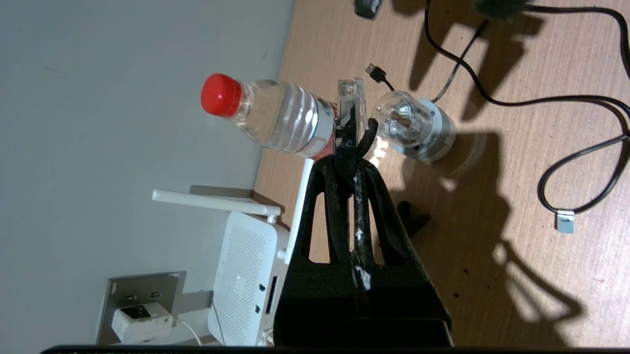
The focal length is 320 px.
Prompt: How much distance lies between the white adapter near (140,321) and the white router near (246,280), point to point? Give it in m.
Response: 0.141m

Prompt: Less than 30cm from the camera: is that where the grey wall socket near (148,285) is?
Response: no

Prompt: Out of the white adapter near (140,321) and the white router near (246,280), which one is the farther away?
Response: the white router

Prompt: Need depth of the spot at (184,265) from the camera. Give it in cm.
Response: 48.5cm

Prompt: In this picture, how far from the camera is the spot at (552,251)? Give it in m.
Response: 0.264m

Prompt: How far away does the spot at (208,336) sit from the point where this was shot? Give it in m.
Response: 0.532m

